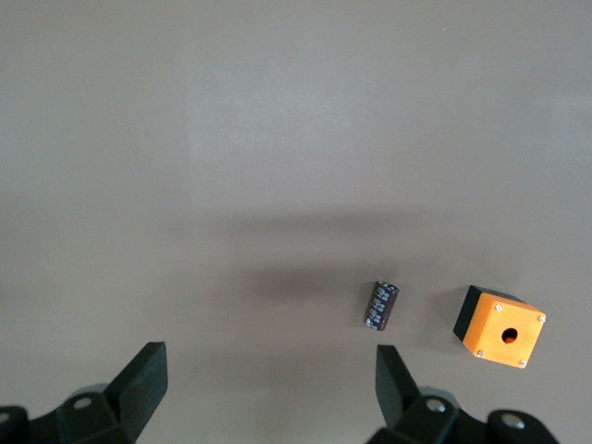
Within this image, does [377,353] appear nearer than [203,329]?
Yes

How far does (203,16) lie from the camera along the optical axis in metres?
0.437

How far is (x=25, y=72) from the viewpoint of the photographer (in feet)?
1.466

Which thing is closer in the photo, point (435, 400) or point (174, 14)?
point (435, 400)

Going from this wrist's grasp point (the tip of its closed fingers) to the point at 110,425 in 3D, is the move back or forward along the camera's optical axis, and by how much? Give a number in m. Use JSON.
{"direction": "back", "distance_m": 0.065}

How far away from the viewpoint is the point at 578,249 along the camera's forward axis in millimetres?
495

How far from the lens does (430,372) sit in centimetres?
52.6

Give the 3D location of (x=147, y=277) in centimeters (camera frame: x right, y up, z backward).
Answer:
(-20.9, -7.6, -49.6)

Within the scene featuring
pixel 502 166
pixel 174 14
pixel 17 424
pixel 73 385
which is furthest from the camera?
pixel 73 385

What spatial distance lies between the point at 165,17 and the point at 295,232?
31.5cm

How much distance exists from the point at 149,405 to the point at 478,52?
511 mm

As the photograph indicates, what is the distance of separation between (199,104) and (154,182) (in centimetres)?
11.8

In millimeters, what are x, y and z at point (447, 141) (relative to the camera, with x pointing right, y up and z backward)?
(195, 108, -467)

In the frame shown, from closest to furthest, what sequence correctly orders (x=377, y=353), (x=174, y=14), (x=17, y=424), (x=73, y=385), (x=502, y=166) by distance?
(x=17, y=424) < (x=377, y=353) < (x=174, y=14) < (x=502, y=166) < (x=73, y=385)

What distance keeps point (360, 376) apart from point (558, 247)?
33.4 cm

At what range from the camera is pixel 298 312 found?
507 mm

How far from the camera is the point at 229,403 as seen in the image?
531 mm

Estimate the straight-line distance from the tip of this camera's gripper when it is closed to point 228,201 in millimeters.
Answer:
337

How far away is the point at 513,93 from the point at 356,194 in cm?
23.9

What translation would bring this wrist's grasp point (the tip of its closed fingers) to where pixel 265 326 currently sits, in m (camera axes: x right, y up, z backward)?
(-0.035, -0.088, -0.346)

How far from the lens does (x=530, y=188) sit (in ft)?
1.571

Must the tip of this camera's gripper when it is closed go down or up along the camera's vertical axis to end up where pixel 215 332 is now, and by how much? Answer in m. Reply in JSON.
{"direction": "down", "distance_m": 0.096}

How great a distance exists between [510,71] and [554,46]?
61 mm

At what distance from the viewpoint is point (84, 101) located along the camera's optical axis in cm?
45.4

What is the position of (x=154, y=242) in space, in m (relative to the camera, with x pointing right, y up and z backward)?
(-0.197, -0.026, -0.487)

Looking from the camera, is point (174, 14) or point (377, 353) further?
point (174, 14)

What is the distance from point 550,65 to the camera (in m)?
0.452
